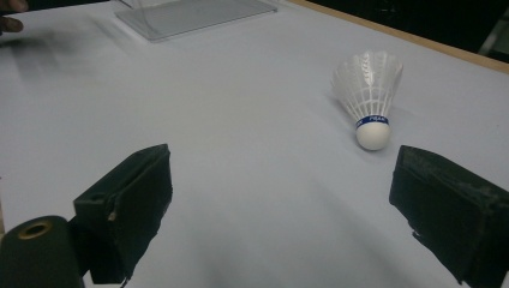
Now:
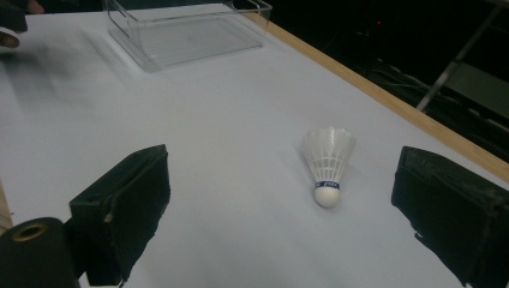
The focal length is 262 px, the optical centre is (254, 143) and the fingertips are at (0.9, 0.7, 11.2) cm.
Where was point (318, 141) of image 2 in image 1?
[353, 70]
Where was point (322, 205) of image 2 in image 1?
[368, 148]
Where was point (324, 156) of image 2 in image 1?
[364, 87]
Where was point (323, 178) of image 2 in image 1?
[365, 114]
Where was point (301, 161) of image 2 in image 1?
[336, 107]
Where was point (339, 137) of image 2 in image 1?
[379, 61]
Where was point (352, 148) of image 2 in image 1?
[398, 77]
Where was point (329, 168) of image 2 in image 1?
[372, 101]
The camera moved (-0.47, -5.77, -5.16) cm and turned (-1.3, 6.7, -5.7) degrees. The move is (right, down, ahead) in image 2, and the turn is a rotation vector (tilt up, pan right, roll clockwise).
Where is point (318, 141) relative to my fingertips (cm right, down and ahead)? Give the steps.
In image 1: (353, 70)
Lens distortion: small
Without the rotation = (353, 70) rotated by (1.3, -6.7, 5.7) degrees = (327, 75)
Disparity in y = 75 - 141 = -66 px
Pixels from centre = 75 - 143 = -68 px
Depth = (focal length * move down - pixels from centre * move ahead) / disparity = (262 * (-5.77) - (-68) * (-5.16)) / (-66) = (-1511.74 - 350.88) / (-66) = -1862.62 / (-66) = 28.2 cm
Right of the camera = (x - centre x) * depth / focal length = (318 - 254) * 28.2 / 262 = 6.9 cm
Down from the camera = (y - centre y) * depth / focal length = (141 - 143) * 28.2 / 262 = -0.2 cm
Offset = (right, down, depth) - fingertips = (6.9, -0.2, 28.2) - (0.9, 0.7, 11.2) = (6.0, -0.9, 17.0) cm
If I closed now, would that point be between the fingertips? no
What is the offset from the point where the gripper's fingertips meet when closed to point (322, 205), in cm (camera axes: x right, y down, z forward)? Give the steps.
In image 1: (368, 148)
Lens distortion: small
Without the rotation = (368, 148) rotated by (1.3, -6.7, 5.7) degrees = (332, 151)
Disparity in y = 151 - 205 = -54 px
Pixels from centre = 151 - 143 = 8 px
Depth = (focal length * move down - pixels from centre * move ahead) / disparity = (262 * (-5.77) - 8 * (-5.16)) / (-54) = (-1511.74 - (-41.28)) / (-54) = -1470.46 / (-54) = 27.2 cm
Right of the camera: about 7.2 cm
Down from the camera: about 6.5 cm
Offset = (right, down, depth) - fingertips = (7.2, 6.5, 27.2) - (0.9, 0.7, 11.2) = (6.3, 5.8, 16.0) cm
If I closed now, would that point be between the fingertips? no
